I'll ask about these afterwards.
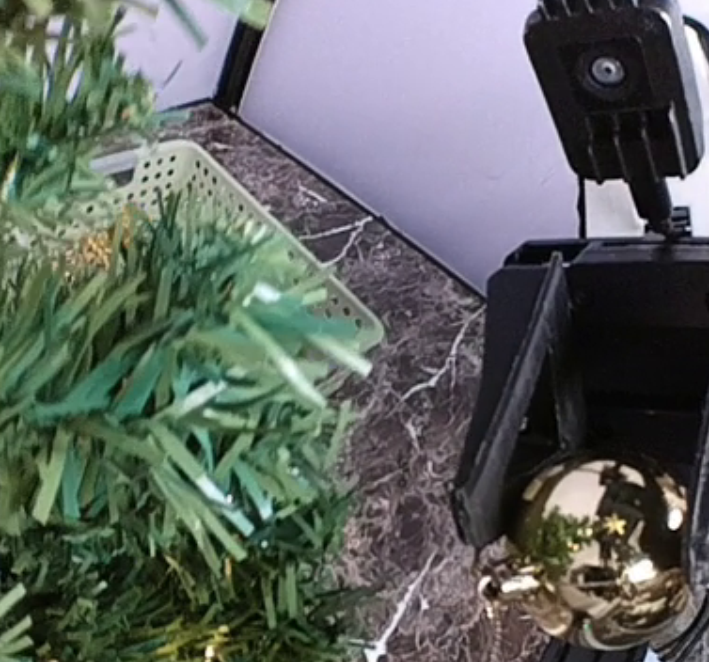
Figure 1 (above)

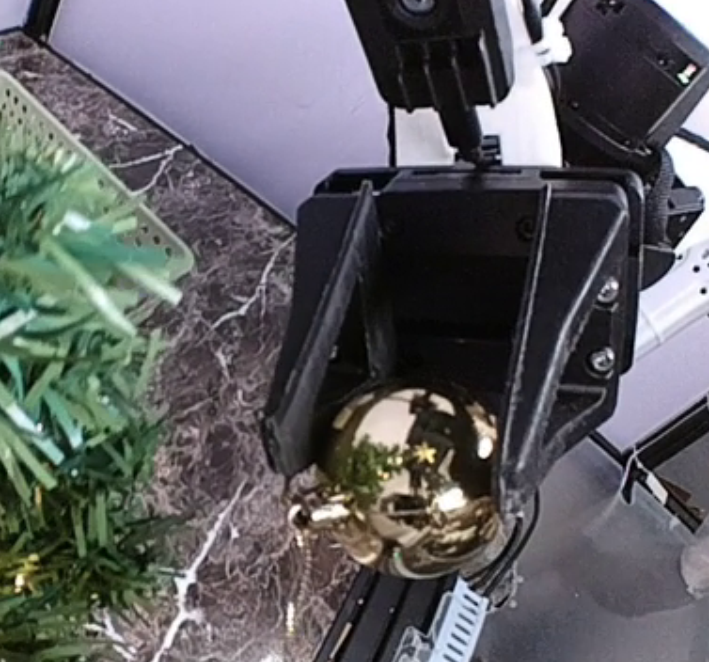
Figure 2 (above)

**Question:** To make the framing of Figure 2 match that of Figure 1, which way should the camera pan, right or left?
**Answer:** left

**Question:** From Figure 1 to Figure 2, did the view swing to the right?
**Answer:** yes

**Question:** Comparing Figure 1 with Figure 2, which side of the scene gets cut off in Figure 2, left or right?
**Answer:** left

